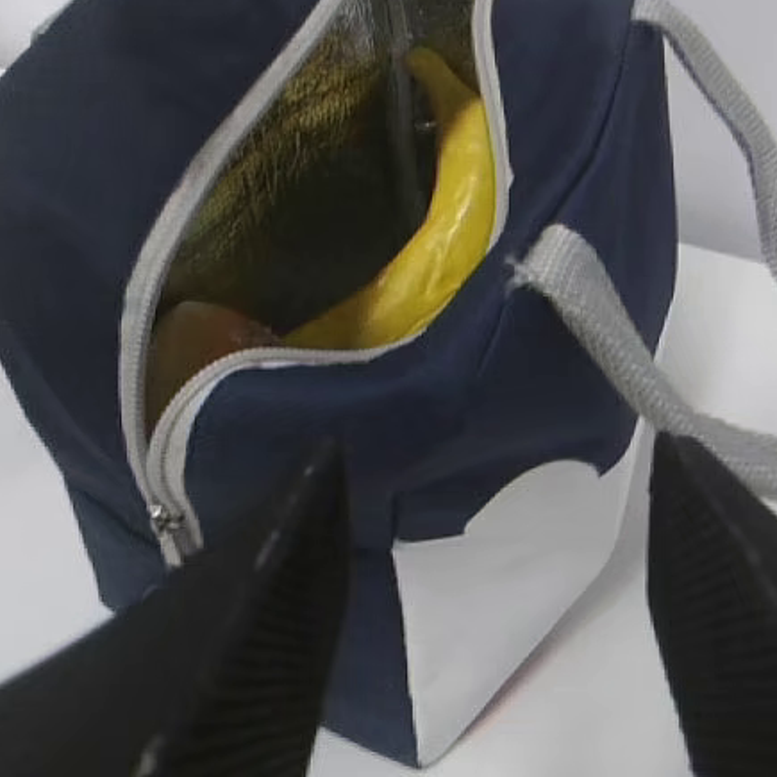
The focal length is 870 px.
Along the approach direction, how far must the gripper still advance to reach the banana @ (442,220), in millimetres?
232 millimetres
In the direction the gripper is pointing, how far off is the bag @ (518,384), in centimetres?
5.4 centimetres
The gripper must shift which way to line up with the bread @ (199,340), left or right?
Left
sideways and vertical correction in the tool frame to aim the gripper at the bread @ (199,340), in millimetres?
Left 94 millimetres / down 53 millimetres
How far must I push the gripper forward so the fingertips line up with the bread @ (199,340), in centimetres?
16.2 centimetres
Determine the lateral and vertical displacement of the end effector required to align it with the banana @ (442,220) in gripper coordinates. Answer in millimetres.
Left 17 millimetres / down 36 millimetres
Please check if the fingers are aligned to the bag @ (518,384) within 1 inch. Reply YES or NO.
YES
